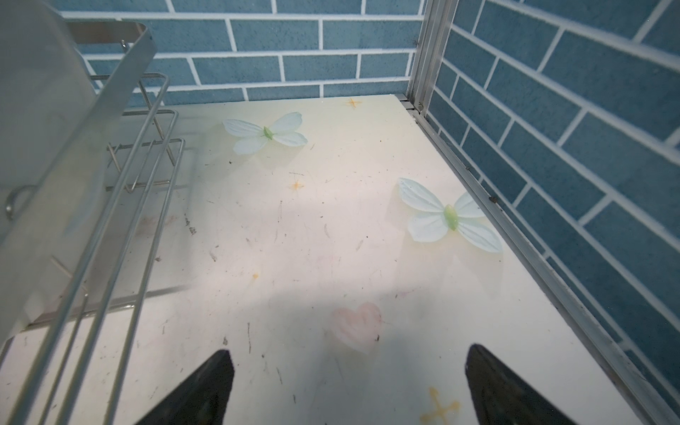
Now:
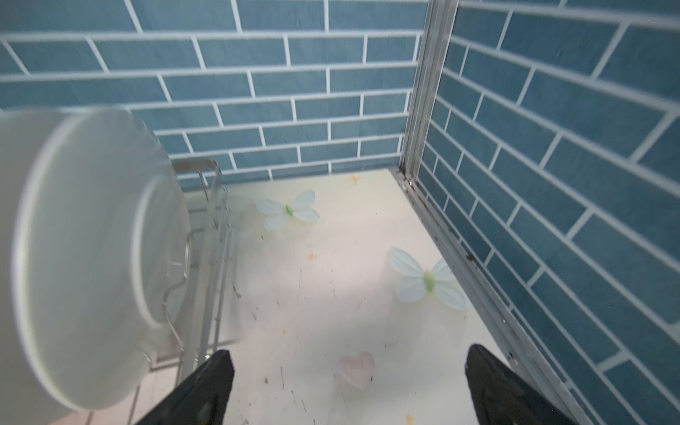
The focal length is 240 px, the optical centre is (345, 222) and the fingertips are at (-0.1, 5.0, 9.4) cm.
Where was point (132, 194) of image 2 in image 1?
out of view
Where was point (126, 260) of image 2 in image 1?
out of view
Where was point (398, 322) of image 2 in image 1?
[412, 266]
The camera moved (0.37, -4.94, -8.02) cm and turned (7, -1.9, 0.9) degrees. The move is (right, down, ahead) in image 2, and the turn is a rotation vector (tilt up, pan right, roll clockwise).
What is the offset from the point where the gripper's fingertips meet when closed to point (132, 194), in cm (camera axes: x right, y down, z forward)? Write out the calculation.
In image 1: out of view, so can't triangulate
Estimated depth: about 15.0 cm
Right of the camera = (x - centre x) * depth / focal length = (132 - 345) * 15.0 / 240 = -13.3 cm
Down from the camera = (y - centre y) * depth / focal length = (194 - 222) * 15.0 / 240 = -1.8 cm
From the fingertips = (right, down, depth) - fingertips = (-13.3, -1.8, 15.0) - (-0.1, 5.0, 9.4) = (-13.2, -6.8, 5.6) cm
Between the fingers? no
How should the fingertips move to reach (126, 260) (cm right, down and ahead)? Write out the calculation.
In image 1: out of view, so can't triangulate
Estimated depth: about 14.3 cm
Right of the camera: about -13.1 cm
Down from the camera: about 2.1 cm
From the fingertips = (right, down, depth) - fingertips = (-13.1, 2.1, 14.3) - (-0.1, 5.0, 9.4) = (-13.0, -2.9, 4.9) cm
Between the fingers? no
